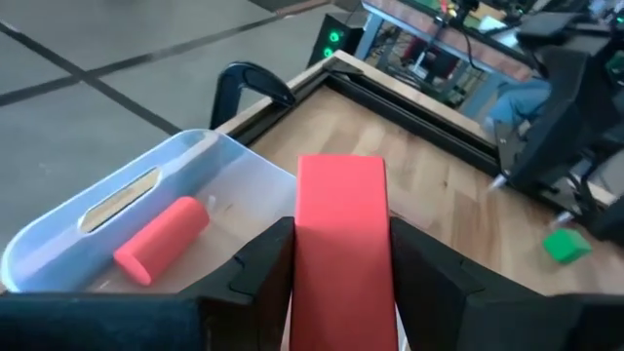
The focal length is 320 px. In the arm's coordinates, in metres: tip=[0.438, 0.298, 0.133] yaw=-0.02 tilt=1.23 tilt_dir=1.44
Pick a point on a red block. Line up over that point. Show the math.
Red block: at (340, 234)
Spot straight below the gripper: (343, 233)
Offset right in the picture ≈ -0.005 m
Offset up in the picture ≈ -0.009 m
Picture right, in the arm's axes = (cos(yaw), sin(yaw)) = (cos(-0.02), sin(-0.02)) = (1.000, -0.020)
Picture up, in the arm's axes = (-sin(yaw), cos(yaw)) = (0.020, 1.000)
Move = offset right × picture right + offset up × picture up = -0.005 × (1.000, -0.020) + (-0.009) × (0.020, 1.000) = (-0.005, -0.009) m
New position = tip + move = (0.438, 0.298) + (-0.005, -0.009) = (0.433, 0.289) m
Distance to move = √((-0.005)² + (-0.009)²) = 0.010 m
Lined up already (within 0.02 m)? 0.010 < 0.02, so yes
